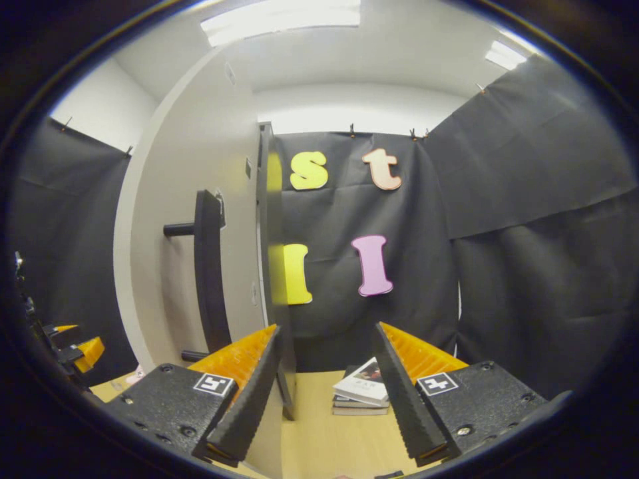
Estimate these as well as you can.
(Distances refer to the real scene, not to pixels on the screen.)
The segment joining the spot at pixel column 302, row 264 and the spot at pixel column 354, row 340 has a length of 44.2 cm.
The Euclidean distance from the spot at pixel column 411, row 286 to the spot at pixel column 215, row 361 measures 91.0 cm.
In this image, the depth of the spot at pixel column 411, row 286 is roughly 85.7 cm.
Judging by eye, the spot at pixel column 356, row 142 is 106.9 cm from the camera.
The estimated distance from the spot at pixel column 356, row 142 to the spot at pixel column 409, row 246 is 70.6 cm.
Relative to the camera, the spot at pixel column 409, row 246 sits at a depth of 89.7 cm.
